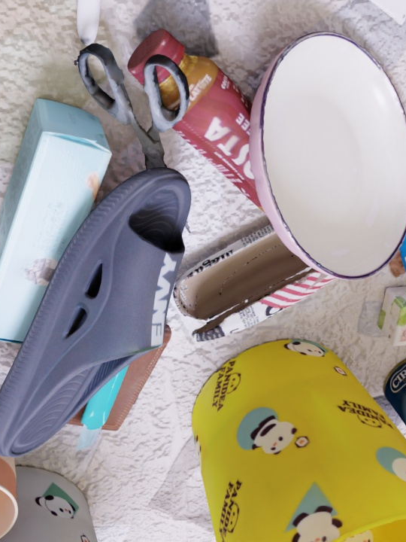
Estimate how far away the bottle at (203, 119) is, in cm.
53.8
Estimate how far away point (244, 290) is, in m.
0.588
